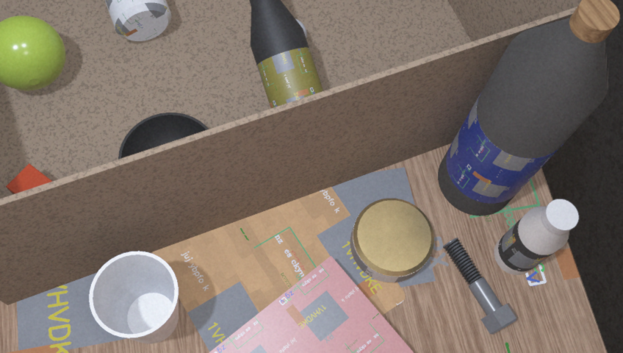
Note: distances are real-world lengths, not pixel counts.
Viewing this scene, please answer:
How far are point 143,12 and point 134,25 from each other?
0.022 m

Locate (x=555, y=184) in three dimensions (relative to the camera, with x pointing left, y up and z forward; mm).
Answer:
(-384, -12, 1074)

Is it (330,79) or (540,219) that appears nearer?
(540,219)

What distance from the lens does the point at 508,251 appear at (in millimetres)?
701

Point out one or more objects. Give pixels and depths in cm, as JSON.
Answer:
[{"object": "bolt", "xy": [480, 289], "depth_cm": 70.0}]

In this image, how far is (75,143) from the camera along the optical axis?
0.759m

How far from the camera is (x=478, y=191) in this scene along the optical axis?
70.2 cm

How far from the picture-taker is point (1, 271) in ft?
1.993

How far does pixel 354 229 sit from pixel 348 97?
183 mm

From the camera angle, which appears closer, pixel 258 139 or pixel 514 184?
pixel 258 139

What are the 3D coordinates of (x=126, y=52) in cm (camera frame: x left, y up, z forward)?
(21.9, 14.7, 80.8)

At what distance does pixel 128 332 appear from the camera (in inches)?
25.85

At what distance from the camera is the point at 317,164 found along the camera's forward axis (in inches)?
26.81

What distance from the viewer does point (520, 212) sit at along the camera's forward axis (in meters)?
0.763

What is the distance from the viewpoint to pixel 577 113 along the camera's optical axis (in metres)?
0.544

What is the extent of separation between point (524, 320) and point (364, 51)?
14.16 inches

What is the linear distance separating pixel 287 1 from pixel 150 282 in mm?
390

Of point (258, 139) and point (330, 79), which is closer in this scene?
point (258, 139)
